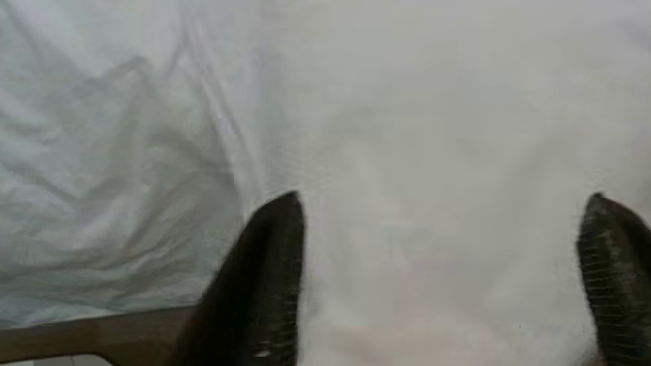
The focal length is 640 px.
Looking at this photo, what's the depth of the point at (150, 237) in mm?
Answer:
about 613 mm
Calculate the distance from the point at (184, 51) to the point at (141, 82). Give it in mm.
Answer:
about 42 mm
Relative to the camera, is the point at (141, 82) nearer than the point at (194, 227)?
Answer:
yes
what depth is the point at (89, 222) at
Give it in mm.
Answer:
about 592 mm
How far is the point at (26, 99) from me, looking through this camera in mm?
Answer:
about 526 mm
